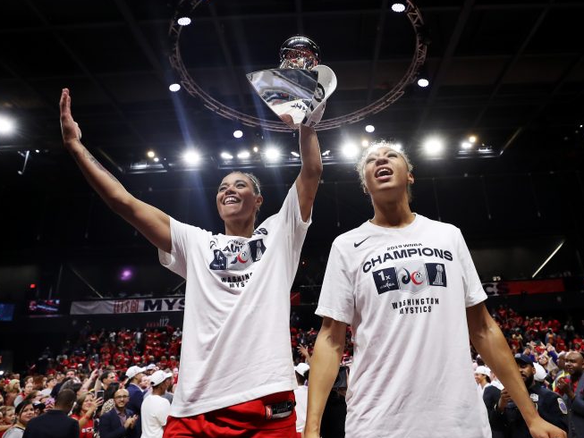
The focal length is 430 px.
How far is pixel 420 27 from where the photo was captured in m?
7.92

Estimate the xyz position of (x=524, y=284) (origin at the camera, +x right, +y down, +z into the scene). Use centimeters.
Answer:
(938, 262, 1682)

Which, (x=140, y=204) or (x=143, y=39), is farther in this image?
(x=143, y=39)

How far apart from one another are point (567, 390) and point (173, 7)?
875 centimetres

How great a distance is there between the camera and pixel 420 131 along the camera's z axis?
14.5m

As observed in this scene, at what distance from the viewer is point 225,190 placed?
7.28 ft

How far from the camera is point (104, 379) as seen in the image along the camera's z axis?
9.15m

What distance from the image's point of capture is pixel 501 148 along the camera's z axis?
1688cm

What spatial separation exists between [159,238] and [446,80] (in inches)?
468

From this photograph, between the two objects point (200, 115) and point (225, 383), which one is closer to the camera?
point (225, 383)

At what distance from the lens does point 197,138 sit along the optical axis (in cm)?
1423

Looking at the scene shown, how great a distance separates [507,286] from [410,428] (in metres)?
17.6

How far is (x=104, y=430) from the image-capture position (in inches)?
214

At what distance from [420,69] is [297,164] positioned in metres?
7.01

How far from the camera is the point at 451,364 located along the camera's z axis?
1.54 m

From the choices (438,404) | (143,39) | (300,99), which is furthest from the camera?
(143,39)

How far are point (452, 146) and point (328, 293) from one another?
16.4m

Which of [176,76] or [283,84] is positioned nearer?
[283,84]

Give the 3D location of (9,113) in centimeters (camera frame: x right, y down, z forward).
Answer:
(-824, -314, 1291)

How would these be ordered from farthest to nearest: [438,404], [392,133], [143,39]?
[392,133]
[143,39]
[438,404]

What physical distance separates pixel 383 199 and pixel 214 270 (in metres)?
0.83

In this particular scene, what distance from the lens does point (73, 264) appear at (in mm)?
21640

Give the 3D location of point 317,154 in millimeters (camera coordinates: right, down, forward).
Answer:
(128, -313, 2029)
